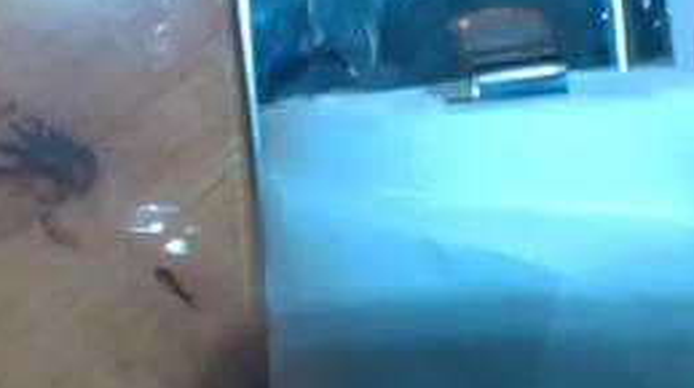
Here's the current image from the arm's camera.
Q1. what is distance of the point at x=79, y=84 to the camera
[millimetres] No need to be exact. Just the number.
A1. 285

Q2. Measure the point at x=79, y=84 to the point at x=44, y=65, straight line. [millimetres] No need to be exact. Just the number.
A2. 9

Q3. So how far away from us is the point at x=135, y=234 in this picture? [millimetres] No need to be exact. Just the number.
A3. 290

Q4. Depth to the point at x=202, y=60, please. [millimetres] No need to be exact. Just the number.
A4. 289

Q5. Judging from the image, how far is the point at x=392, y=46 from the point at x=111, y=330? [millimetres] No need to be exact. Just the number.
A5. 96

